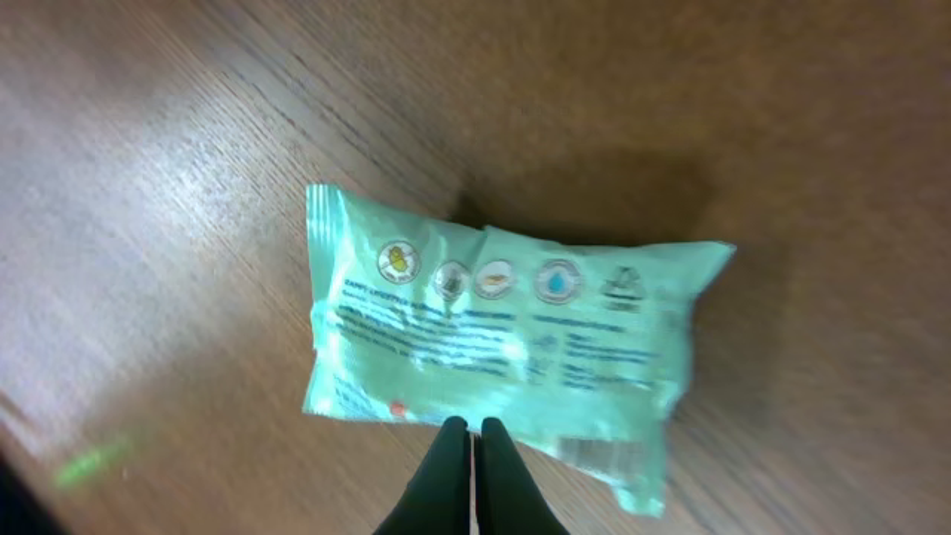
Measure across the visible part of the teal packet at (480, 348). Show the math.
Actual span ≈ 11.4 cm
Edges: (313, 324), (688, 379)
Span in pixels = √((688 - 313)² + (379 - 324)²) = 379 px
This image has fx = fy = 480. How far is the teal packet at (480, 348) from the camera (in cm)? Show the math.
Depth = focal length · actual span / span in pixels = 480 · 11.4 / 379 = 14.4 cm
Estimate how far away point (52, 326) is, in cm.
26.0
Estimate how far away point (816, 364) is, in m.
0.146
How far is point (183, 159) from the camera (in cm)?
21.0
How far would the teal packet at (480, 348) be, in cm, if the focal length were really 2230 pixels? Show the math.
Depth = focal length · actual span / span in pixels = 2230 · 11.4 / 379 = 67.1 cm
